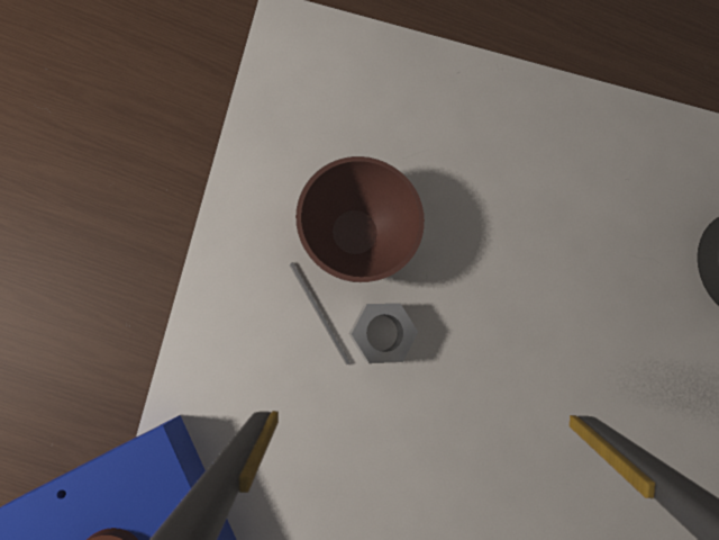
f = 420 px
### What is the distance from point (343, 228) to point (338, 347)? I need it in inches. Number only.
3

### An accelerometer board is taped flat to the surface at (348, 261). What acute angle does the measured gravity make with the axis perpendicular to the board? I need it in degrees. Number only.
49

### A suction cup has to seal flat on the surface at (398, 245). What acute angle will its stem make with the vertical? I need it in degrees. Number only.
59

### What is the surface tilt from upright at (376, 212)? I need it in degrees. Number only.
44

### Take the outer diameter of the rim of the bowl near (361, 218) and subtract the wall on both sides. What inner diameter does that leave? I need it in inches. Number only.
3

